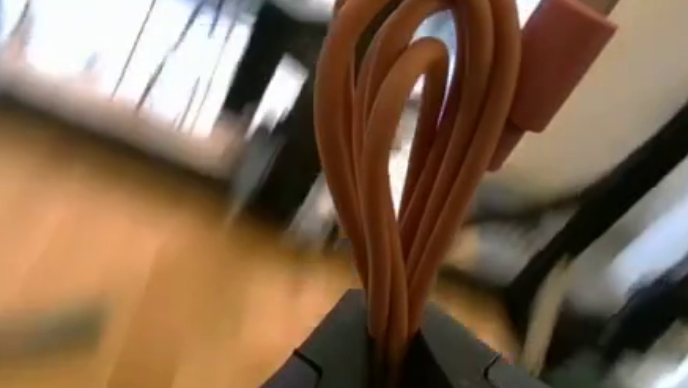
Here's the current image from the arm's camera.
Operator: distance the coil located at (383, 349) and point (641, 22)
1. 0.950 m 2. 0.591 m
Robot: 2
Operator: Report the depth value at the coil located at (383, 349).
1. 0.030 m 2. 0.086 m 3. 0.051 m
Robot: 2
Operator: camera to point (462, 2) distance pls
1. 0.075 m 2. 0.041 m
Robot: 1
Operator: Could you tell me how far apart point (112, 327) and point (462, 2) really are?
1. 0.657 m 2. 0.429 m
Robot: 2
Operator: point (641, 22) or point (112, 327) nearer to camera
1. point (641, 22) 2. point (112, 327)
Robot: 2
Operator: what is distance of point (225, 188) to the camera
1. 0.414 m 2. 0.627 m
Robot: 2
